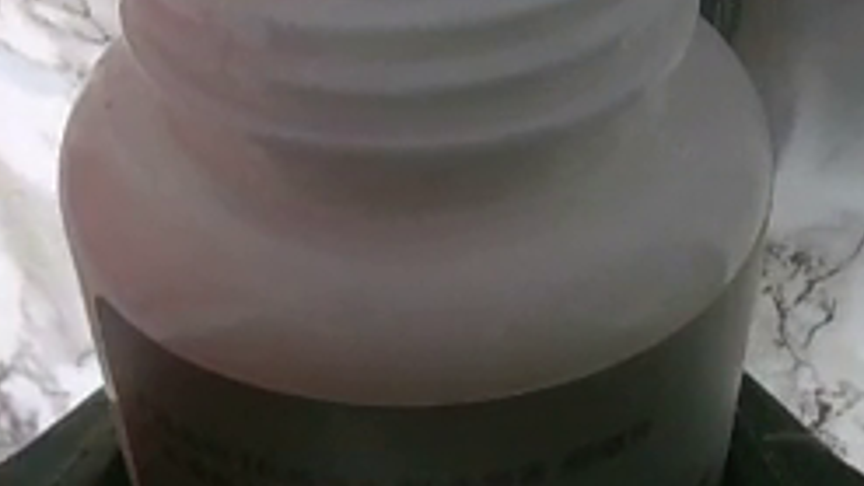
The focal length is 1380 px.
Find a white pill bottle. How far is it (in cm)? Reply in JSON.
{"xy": [414, 152], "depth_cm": 7.8}
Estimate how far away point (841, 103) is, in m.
0.15
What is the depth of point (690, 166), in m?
0.09
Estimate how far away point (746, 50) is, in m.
0.15
